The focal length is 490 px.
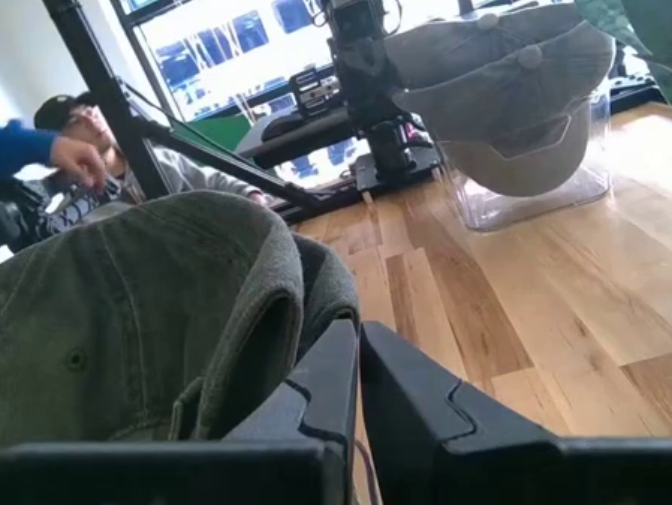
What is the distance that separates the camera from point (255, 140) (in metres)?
1.351

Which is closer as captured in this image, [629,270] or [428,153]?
[629,270]

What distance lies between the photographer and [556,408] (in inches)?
11.19

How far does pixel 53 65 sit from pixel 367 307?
3.315 m

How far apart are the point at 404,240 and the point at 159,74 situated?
3.387 m

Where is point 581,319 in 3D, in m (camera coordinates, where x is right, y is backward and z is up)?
(0.171, -0.343, -0.047)

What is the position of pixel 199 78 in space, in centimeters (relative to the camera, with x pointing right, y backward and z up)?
(-97.1, -339.6, 123.4)

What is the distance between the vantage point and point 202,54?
10.918 feet

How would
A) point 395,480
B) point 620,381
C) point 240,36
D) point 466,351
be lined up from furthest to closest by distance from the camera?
point 240,36 > point 466,351 > point 620,381 > point 395,480

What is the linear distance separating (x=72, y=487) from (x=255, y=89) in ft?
11.779

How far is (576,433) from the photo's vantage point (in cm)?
26.5

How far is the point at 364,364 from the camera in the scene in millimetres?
93

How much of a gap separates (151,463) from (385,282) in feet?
1.493

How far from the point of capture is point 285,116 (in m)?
1.339

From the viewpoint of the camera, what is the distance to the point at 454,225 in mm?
546

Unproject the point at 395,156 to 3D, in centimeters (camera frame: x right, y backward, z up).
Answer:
(8.9, -73.0, 14.3)

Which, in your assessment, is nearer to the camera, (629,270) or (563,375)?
(563,375)

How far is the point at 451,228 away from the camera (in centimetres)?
54.1

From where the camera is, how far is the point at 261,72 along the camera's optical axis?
10.930ft

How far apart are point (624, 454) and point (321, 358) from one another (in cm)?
5.2

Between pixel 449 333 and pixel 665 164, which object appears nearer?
pixel 449 333

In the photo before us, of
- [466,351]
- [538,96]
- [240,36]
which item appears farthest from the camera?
[240,36]

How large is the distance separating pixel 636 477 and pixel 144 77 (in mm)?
3871
